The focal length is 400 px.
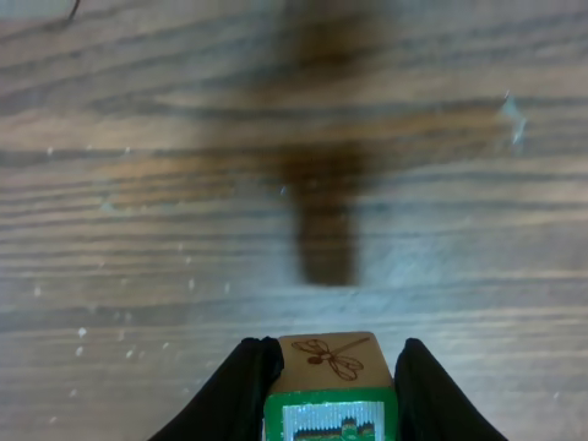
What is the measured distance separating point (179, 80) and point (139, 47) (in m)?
0.013

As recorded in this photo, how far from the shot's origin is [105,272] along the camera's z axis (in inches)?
5.77

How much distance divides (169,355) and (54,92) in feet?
0.339

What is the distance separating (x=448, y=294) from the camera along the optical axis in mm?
137

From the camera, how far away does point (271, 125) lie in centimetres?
11.6

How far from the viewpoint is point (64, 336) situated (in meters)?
0.163

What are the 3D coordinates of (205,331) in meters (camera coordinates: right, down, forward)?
(-0.034, 0.043, 0.156)

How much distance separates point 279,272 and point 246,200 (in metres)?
0.029

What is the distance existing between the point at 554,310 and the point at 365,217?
3.09 inches

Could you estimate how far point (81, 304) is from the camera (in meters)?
0.155

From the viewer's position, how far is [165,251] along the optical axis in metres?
0.140

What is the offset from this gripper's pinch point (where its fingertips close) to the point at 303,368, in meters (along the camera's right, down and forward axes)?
(-0.003, 0.003, 0.005)

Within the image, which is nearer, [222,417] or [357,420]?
[222,417]

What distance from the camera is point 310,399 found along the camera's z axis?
0.088 m

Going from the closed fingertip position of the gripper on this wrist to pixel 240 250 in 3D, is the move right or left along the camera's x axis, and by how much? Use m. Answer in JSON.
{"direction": "left", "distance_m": 0.024}

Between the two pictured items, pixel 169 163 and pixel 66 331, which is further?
pixel 66 331

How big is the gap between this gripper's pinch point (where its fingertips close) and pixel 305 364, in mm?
8

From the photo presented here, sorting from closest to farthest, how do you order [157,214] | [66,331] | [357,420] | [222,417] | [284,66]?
[222,417]
[357,420]
[284,66]
[157,214]
[66,331]

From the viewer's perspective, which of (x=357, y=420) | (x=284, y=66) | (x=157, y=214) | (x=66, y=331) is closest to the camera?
(x=357, y=420)

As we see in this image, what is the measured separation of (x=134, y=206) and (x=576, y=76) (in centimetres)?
13.6

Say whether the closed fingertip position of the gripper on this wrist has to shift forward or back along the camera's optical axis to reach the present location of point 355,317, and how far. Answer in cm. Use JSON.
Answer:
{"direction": "forward", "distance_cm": 5.1}

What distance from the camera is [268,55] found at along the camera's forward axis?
0.354 ft

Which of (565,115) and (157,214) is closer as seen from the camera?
(565,115)

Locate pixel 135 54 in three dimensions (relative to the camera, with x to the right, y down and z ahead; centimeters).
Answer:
(-4.3, -4.5, 11.2)

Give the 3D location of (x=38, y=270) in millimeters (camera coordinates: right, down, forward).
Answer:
(-92, 18, 149)

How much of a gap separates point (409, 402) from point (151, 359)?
0.123 m

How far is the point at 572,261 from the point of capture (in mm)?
127
